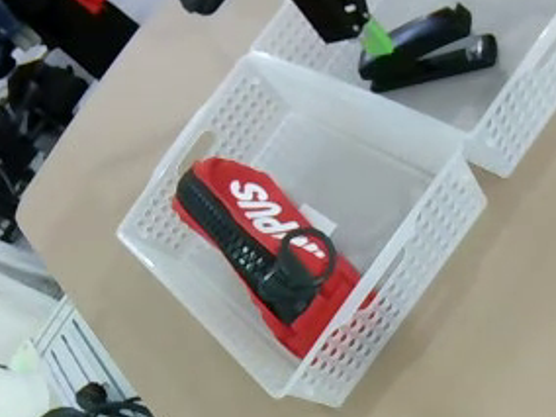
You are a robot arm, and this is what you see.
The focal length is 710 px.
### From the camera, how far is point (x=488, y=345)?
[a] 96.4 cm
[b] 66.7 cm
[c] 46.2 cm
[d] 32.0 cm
c

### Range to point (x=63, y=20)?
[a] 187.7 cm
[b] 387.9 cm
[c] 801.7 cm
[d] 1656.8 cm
a

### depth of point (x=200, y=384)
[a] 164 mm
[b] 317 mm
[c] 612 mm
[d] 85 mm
c

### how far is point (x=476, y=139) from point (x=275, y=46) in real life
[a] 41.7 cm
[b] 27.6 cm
b

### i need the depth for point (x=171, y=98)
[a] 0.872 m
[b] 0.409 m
a

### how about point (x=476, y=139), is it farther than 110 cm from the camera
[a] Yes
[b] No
b

